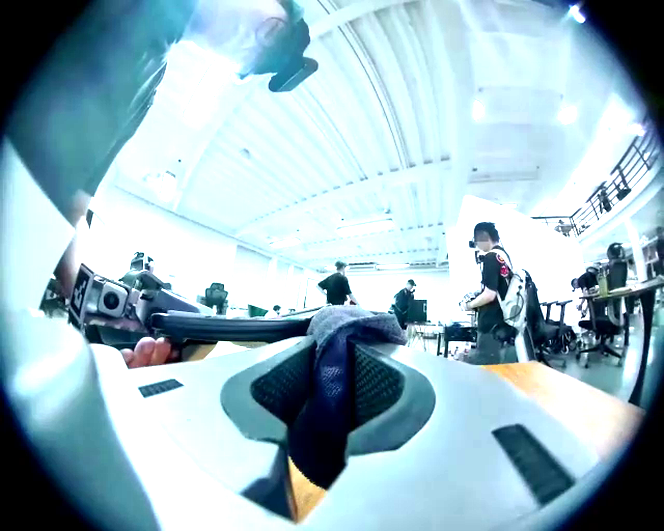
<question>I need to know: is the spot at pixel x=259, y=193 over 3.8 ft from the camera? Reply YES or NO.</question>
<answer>YES</answer>
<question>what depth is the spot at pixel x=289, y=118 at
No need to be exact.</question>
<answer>The depth is 5 ft.</answer>
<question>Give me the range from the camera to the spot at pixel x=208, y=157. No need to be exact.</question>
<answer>That's 6 ft.</answer>
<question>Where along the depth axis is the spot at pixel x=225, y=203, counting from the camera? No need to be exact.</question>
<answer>I'd say 10 ft.</answer>
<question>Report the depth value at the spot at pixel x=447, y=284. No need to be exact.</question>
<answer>Approximately 15 ft.</answer>
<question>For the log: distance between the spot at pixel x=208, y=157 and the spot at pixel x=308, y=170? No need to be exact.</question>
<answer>That's roughly 6 ft.</answer>
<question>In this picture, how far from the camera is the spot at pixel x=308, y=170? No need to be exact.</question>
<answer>7 ft or so.</answer>
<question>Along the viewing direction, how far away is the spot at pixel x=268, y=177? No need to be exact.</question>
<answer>Around 8 ft.</answer>
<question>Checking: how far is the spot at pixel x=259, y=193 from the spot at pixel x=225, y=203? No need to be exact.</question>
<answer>Roughly 4 ft.</answer>
